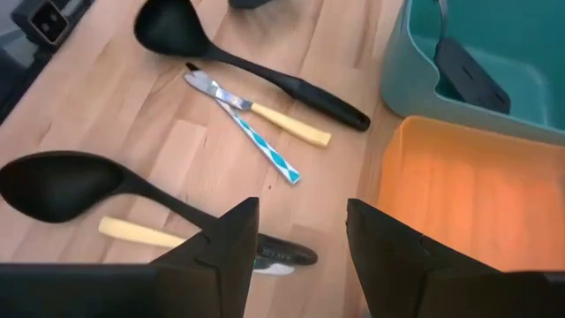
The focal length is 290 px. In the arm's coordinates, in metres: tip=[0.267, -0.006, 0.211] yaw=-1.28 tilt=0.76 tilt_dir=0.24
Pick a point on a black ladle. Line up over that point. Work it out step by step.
Black ladle: at (169, 31)
Spot straight below the gripper: (278, 255)
Error right in the picture: about -0.150 m
Error up in the picture: about 0.281 m
Picture right, in the arm's axes = (cos(yaw), sin(yaw)) = (cos(-1.28), sin(-1.28)) = (0.287, -0.958)
Picture up, in the arm's axes = (-sin(yaw), cos(yaw)) = (0.958, 0.287)
Move = error right * picture right + error up * picture up = -0.150 * (0.287, -0.958) + 0.281 * (0.958, 0.287) = (0.226, 0.224) m
Goal = tip + move = (0.267, -0.006) + (0.226, 0.224) = (0.493, 0.218) m
Distance to move = sqrt(0.226^2 + 0.224^2) = 0.318 m
Lined up before the move (within 0.02 m)? 0.318 >= 0.02, so no
